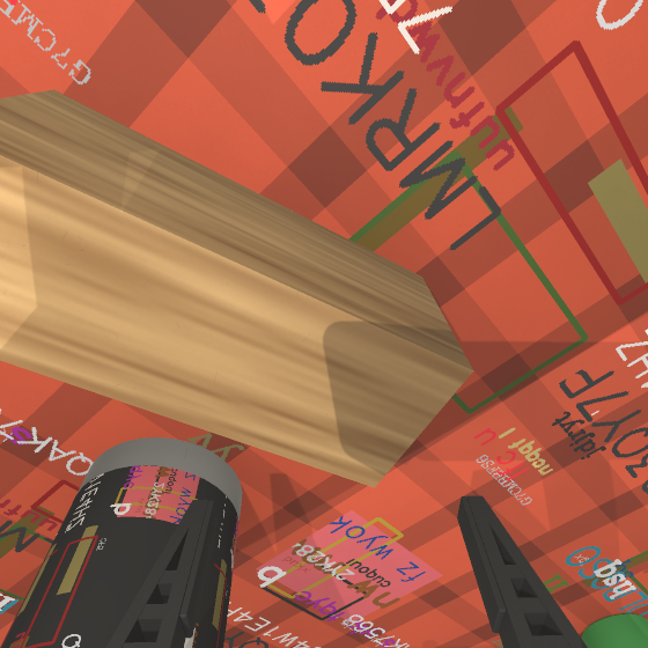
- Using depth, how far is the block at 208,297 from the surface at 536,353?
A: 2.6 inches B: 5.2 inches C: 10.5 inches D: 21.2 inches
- B
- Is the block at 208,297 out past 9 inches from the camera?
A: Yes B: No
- B
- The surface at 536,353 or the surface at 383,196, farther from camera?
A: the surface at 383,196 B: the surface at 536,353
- B
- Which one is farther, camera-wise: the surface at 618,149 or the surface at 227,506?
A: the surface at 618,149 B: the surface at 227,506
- B
